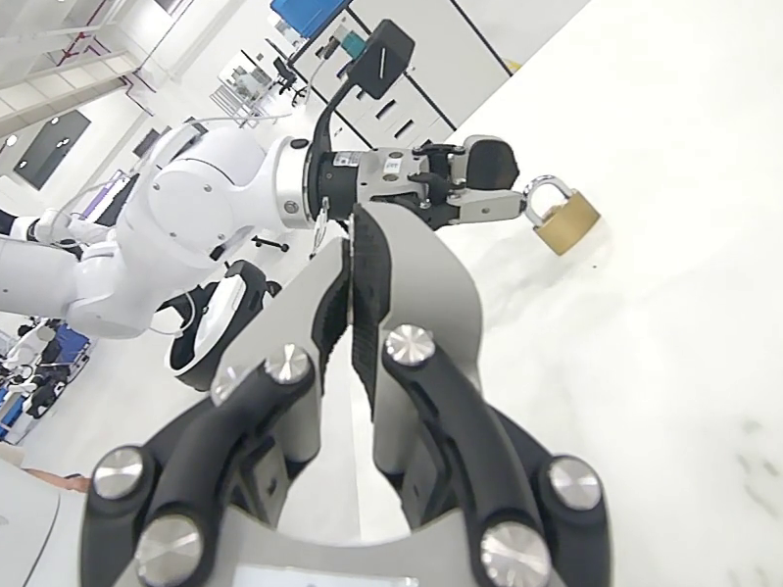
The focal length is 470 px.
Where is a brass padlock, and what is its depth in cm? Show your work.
Pixel: (568, 220)
Edges: (535, 231), (575, 191)
Span in pixels = √((575 - 535)² + (231 - 191)²) = 57 px
Real span ≈ 4.2 cm
Depth = focal length · real span / span in pixels = 470 · 4.2 / 57 = 34.6 cm
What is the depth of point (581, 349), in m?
0.297
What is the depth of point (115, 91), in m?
5.618
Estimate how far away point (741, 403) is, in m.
0.209
